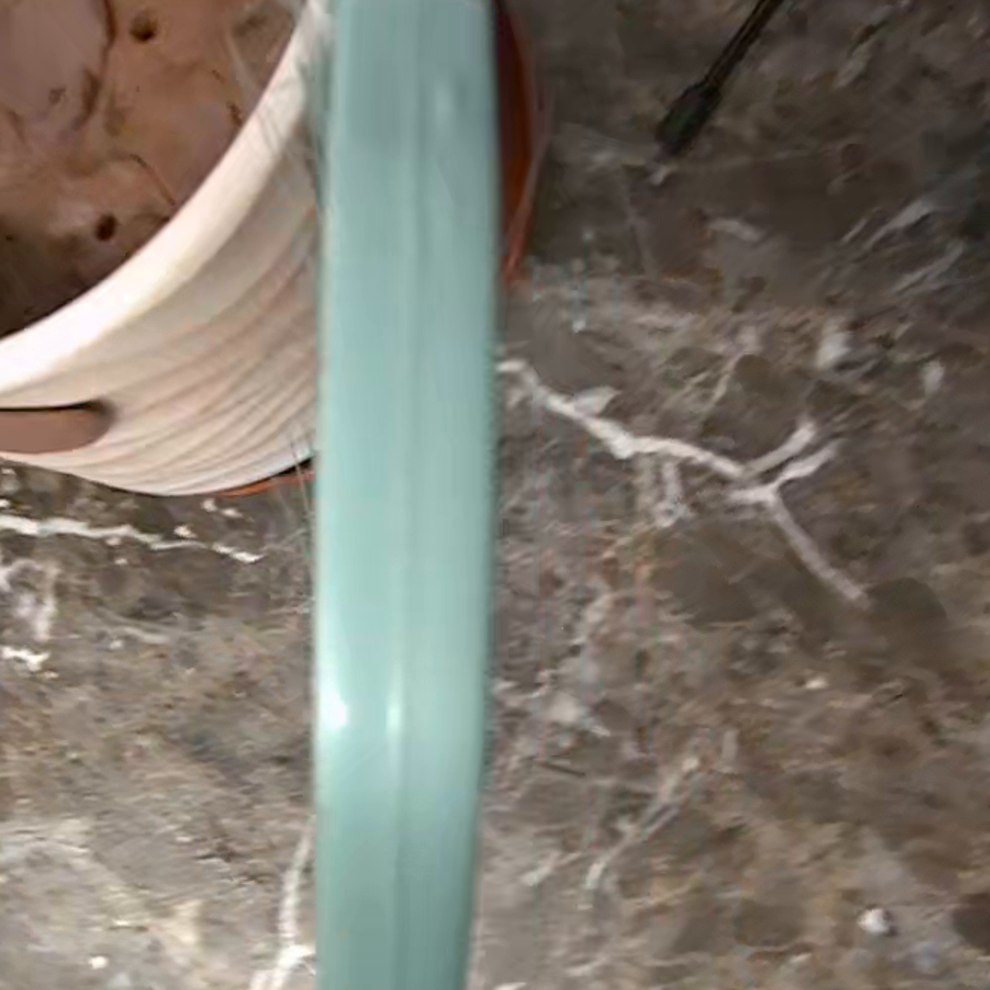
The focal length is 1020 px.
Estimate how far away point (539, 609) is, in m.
0.34
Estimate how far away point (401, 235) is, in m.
0.06
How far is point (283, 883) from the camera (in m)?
0.35
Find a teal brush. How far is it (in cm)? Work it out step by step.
Pixel: (403, 575)
Edges: (315, 538), (494, 536)
Size in the image = sqrt((494 - 315)**2 + (538 - 536)**2) = 179 px
True size ~ 1.1 cm
Depth = focal length * true size / size in the image = 1020 * 1.1 / 179 = 6.3 cm
